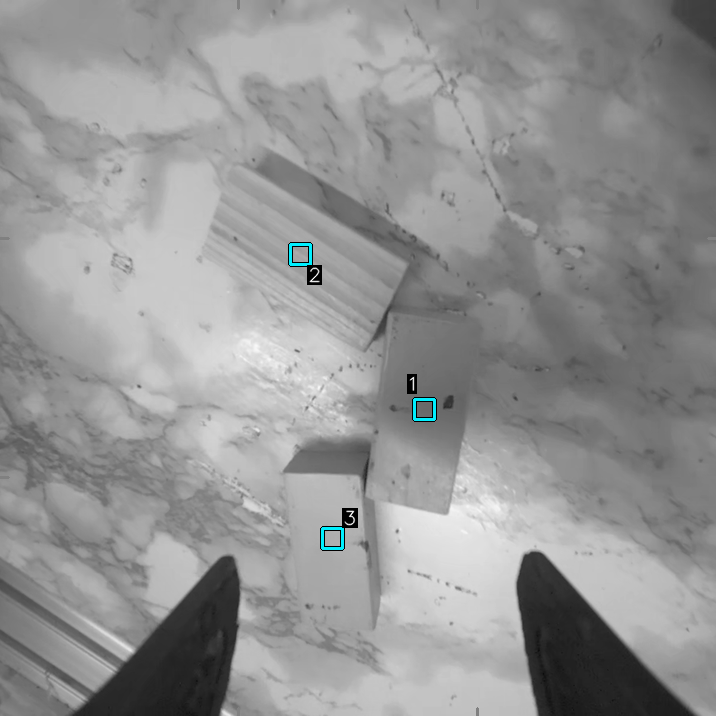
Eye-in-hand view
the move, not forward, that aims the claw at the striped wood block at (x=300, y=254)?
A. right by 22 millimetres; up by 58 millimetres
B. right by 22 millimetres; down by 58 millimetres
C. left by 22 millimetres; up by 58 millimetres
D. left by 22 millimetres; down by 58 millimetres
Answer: C
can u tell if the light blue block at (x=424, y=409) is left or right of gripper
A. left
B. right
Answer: B
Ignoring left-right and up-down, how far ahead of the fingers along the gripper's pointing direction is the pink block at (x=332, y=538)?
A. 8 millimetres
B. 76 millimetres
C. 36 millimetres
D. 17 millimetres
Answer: C
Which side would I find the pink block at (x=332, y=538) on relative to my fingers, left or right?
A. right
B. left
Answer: B
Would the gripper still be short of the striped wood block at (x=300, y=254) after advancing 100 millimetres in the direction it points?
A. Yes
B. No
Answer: B
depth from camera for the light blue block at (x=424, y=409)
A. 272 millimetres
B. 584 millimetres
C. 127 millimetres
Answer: C
